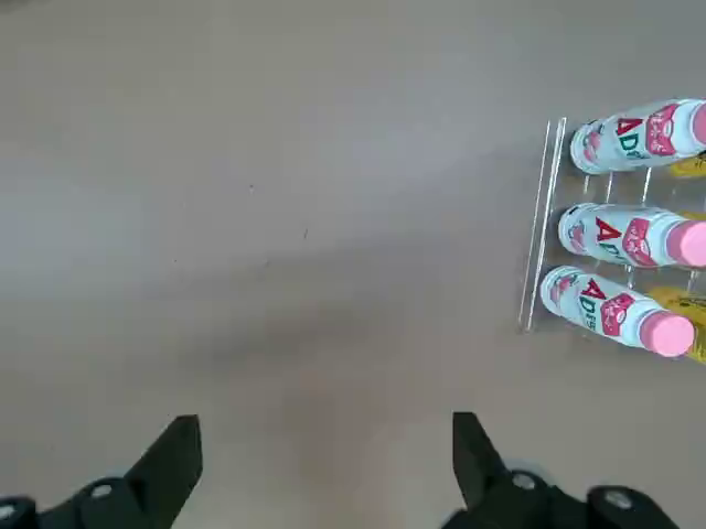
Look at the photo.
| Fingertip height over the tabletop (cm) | 45 |
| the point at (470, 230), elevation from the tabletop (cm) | 0 |
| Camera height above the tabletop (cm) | 60 |
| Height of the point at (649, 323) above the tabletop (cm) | 21 |
